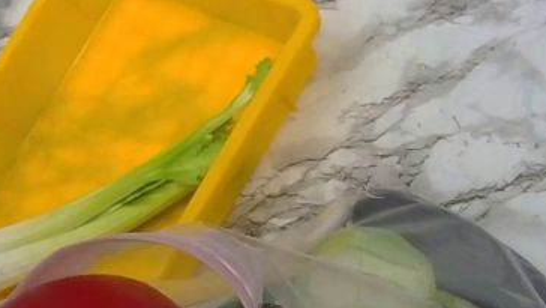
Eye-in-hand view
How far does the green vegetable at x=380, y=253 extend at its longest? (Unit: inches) 2.3
